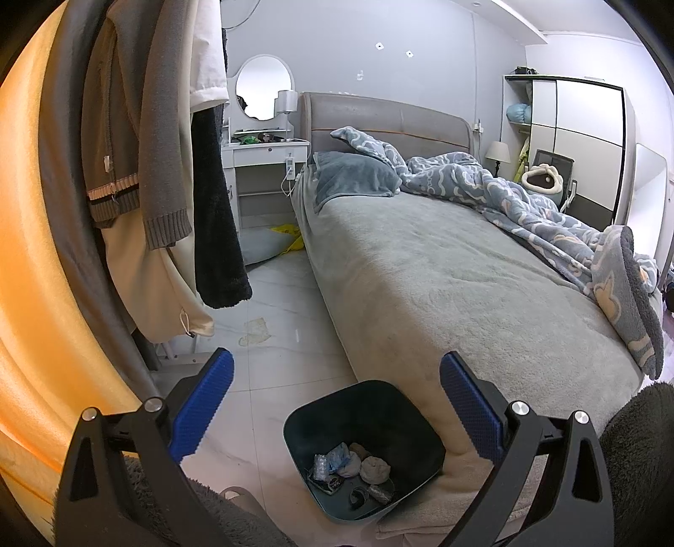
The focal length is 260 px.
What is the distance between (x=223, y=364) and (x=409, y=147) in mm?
2096

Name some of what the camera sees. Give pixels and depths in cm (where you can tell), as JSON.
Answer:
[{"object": "yellow scrap", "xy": [297, 244]}, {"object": "dark bin", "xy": [430, 448], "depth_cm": 32.8}, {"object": "bed", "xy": [421, 269], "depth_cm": 51.2}, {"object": "crumpled pale paper", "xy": [255, 330], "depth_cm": 96.4}, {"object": "clothes rack", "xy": [148, 168], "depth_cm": 25.8}, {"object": "pale tiled floor", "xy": [278, 370], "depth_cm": 80.2}]

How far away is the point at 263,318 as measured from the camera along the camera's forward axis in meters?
1.031

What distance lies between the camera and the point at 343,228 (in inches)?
32.74

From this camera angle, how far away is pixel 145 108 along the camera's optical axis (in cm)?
22.6

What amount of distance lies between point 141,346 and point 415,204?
1.134 m

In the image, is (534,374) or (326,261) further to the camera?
(326,261)

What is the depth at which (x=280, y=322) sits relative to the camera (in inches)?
40.06

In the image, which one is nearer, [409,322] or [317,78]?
[409,322]

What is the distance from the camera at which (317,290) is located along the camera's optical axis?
123.0 cm

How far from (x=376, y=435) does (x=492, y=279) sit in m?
0.419

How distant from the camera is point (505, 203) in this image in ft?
2.612

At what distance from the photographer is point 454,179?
106.0 cm

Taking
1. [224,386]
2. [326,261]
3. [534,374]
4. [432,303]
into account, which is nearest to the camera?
[224,386]

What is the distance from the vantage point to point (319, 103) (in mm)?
1561

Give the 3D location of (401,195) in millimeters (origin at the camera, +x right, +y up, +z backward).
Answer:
(325, 411, -1190)

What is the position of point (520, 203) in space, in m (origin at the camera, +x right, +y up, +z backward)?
(0.685, 0.279, -0.750)

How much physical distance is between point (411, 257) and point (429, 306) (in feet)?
0.561
